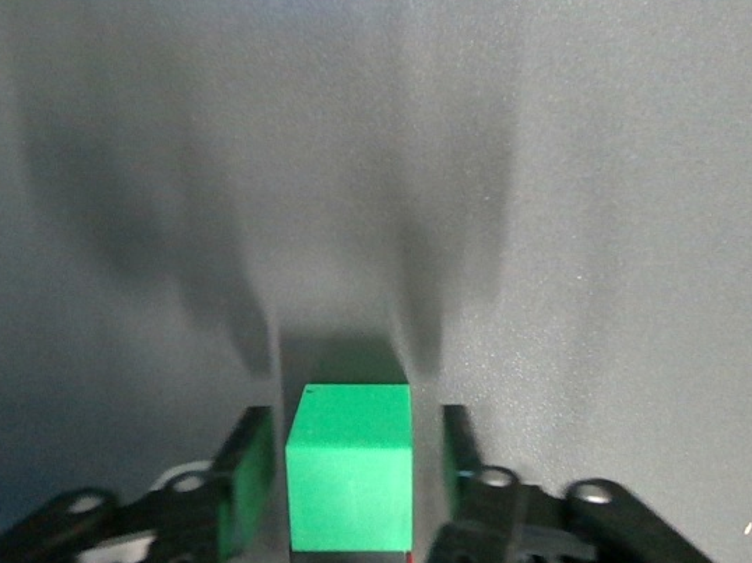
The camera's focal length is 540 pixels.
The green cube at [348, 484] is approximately 3.2 cm in width.
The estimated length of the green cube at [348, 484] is 4.7 cm.
